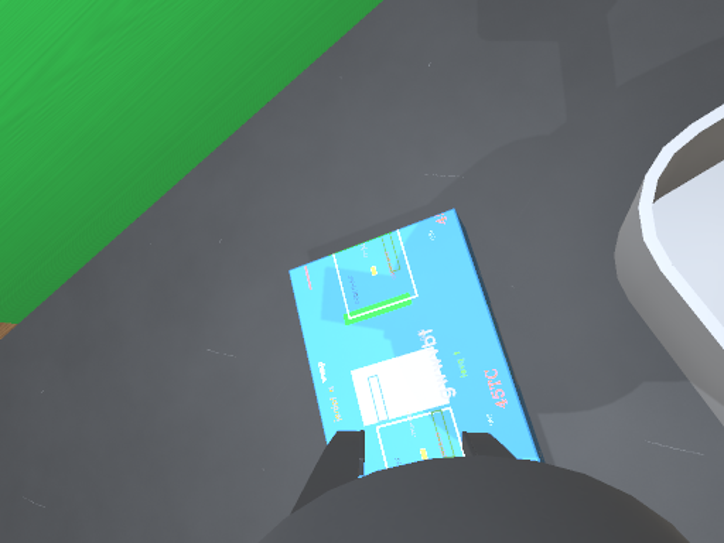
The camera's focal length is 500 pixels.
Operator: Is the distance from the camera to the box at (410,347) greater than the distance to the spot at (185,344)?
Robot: no
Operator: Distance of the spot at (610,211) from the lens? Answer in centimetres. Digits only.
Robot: 24.9
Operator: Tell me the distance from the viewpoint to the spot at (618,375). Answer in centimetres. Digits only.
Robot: 23.4
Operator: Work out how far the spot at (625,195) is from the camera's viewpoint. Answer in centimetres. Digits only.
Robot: 24.8
